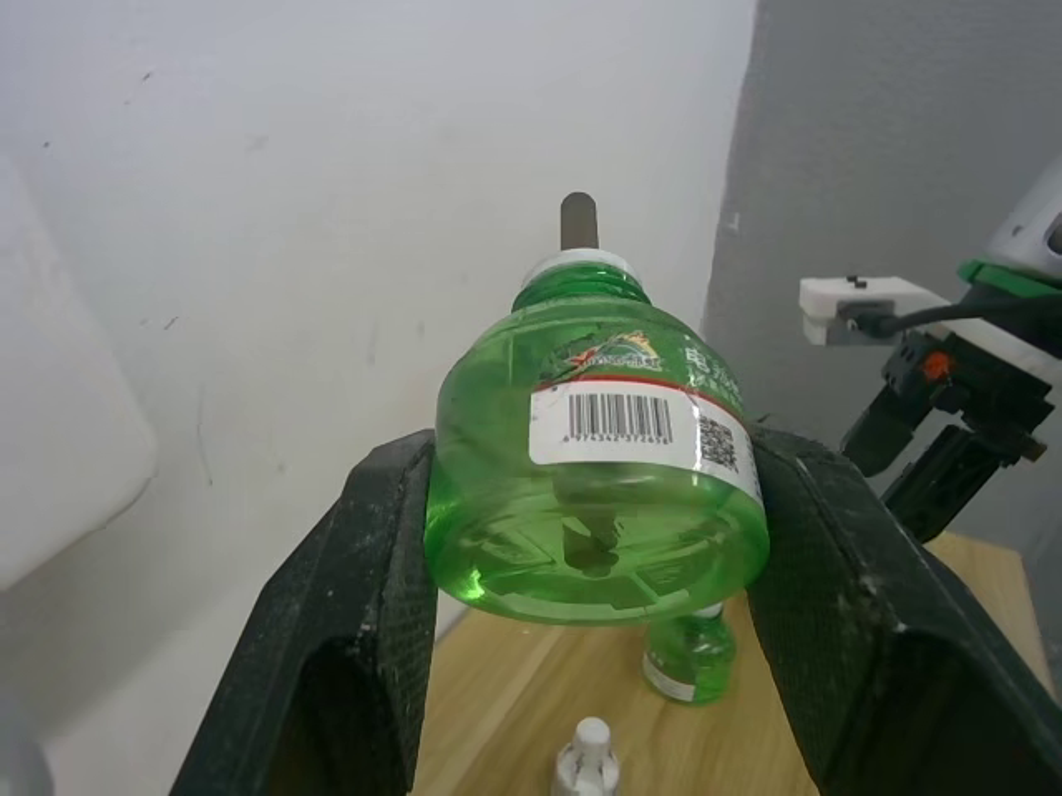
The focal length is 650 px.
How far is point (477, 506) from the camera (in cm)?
7.3
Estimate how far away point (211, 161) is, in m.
0.220
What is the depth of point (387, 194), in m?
0.289
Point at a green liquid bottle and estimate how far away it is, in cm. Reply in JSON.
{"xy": [596, 481], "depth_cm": 7.0}
